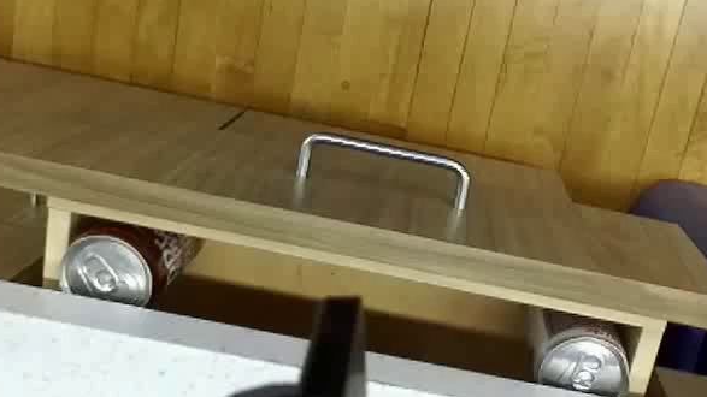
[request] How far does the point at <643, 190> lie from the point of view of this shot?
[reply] ~49.7 in
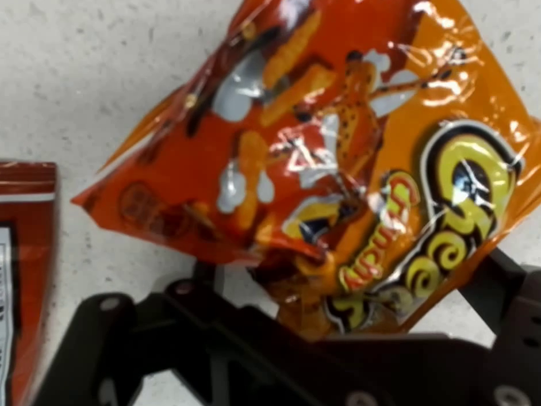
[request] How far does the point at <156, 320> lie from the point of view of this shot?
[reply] ~4.4 in
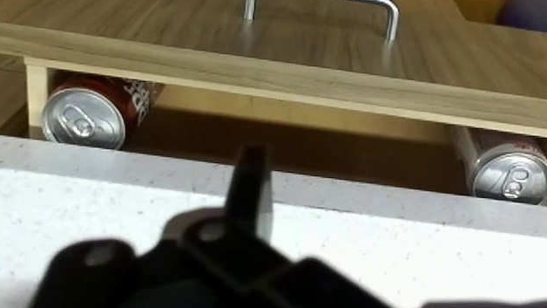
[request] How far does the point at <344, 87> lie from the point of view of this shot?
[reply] ~15.2 in
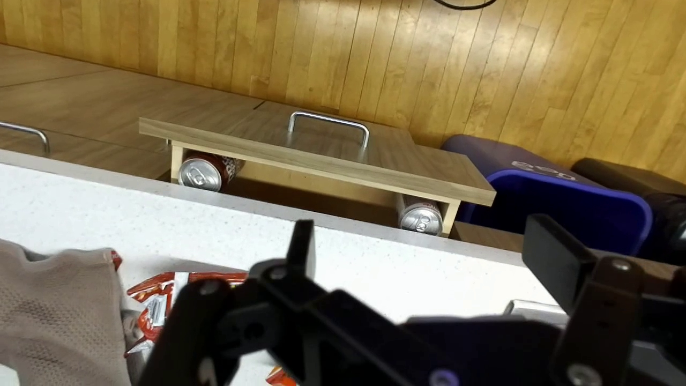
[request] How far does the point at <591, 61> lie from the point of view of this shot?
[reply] ~45.7 in
